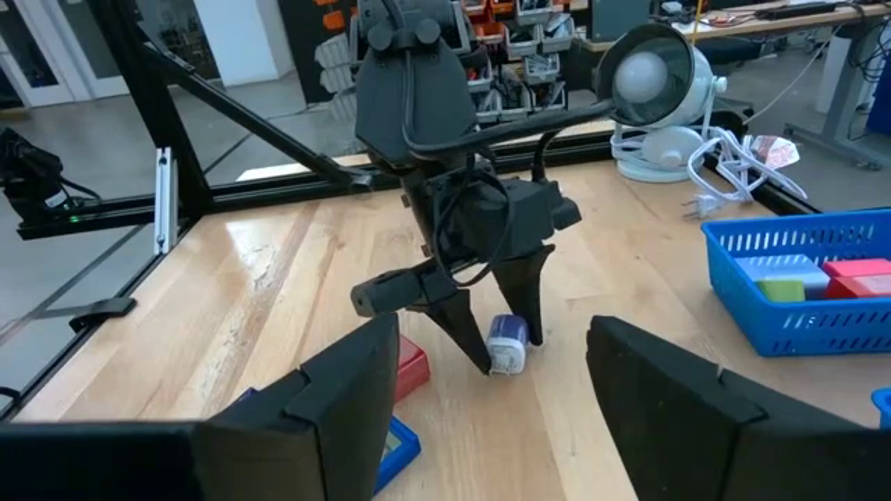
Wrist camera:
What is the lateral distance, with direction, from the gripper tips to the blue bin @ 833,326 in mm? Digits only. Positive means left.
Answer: -242
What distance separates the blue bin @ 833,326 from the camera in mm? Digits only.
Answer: 292
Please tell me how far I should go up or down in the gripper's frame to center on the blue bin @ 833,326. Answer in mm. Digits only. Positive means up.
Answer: -94
